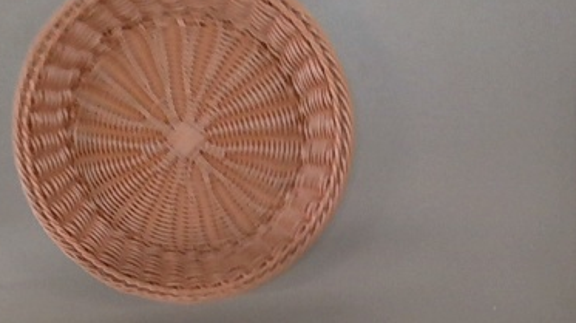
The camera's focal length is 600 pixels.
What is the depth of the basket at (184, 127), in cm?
51.7
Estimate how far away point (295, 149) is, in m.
0.556
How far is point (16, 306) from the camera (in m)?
0.614
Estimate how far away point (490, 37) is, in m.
0.541
